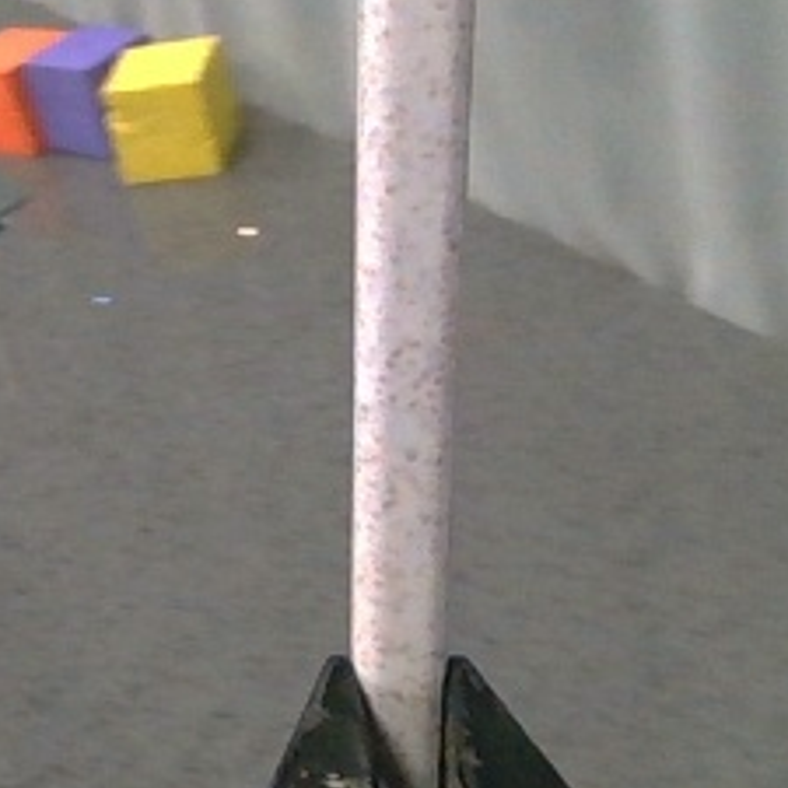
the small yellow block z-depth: 777 mm
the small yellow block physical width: 69 mm
